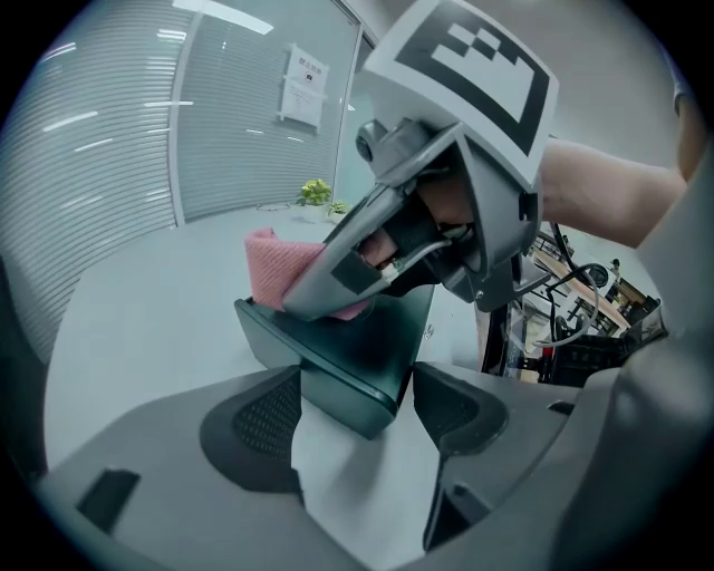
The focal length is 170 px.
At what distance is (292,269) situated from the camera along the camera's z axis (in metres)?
0.112

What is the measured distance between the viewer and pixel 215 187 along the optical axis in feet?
1.824

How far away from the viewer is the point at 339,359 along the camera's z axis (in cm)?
9.0

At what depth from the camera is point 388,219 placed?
8.1 centimetres

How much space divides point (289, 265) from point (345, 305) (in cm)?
4.7

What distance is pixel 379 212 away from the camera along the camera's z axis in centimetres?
7.3

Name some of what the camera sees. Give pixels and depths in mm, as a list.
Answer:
- cloth (276, 263): 110 mm

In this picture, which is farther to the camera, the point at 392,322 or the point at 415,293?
the point at 415,293

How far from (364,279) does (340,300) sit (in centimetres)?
2.1

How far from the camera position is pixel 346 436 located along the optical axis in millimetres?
106

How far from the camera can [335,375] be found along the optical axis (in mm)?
81

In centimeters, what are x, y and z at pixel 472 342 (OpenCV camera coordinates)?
(16.7, 8.4, 20.6)

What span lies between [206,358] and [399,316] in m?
0.203

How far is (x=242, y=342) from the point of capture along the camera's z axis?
16.5cm

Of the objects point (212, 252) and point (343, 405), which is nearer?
point (343, 405)

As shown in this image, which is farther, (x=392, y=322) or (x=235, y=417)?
(x=392, y=322)

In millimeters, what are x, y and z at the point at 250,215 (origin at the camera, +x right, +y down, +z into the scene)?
(-435, -285, 606)

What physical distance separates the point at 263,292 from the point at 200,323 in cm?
15.1
